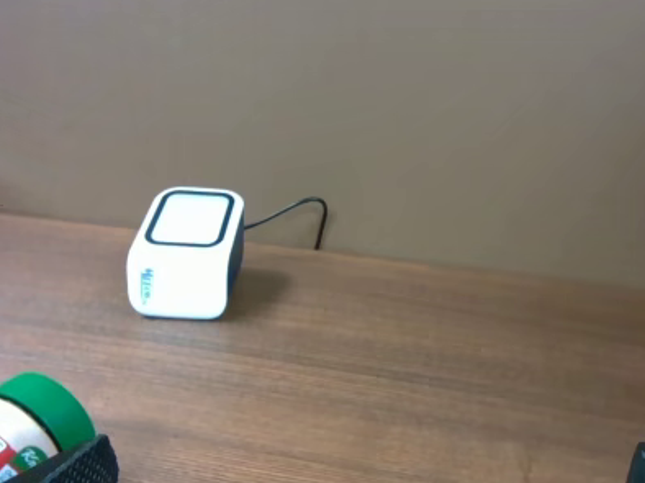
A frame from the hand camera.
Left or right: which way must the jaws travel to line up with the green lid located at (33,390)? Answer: left
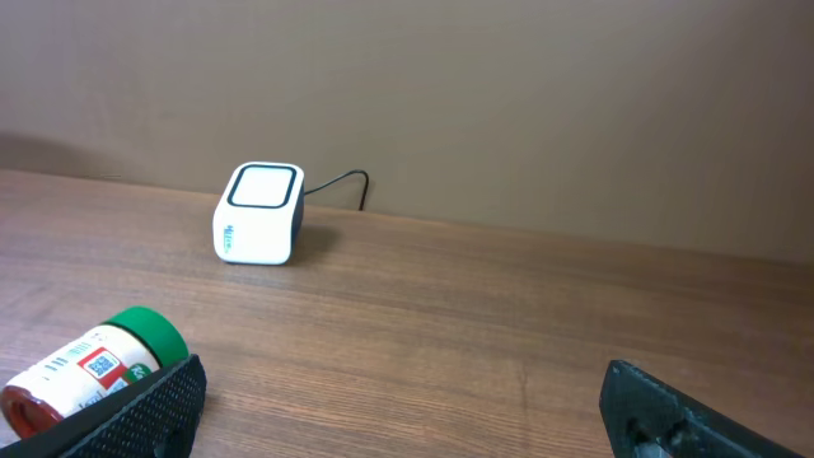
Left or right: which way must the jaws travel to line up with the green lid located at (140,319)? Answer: left
